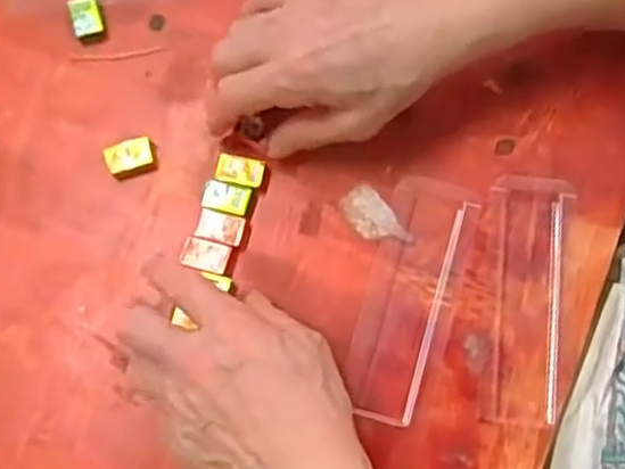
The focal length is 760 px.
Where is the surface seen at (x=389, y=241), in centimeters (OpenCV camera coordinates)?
(4.3, 0.4, 42.0)

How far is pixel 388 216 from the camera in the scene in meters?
0.423

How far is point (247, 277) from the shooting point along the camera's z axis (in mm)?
422

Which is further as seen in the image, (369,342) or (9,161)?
(9,161)

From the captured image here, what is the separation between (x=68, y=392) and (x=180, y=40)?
0.698 feet

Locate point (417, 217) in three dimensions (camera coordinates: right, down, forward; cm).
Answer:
(5.8, -0.9, 42.2)

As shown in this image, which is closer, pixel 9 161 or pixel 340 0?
pixel 340 0

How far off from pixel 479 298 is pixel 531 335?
3.3 cm

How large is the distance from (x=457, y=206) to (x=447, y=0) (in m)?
0.109

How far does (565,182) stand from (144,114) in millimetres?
244

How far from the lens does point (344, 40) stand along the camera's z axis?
0.370 meters

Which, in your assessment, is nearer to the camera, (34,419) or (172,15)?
(34,419)

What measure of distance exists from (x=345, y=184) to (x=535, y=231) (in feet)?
0.357

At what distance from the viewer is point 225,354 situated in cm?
34.3

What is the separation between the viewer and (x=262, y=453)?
324 millimetres

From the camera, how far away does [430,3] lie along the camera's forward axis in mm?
382

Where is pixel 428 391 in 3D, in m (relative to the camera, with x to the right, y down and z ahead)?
(0.061, 0.082, 0.399)

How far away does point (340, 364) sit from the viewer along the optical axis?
40.2cm

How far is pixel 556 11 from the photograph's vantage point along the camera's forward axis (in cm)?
37.2

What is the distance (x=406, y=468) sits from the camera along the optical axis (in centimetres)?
39.2

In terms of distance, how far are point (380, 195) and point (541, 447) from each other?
0.158 metres
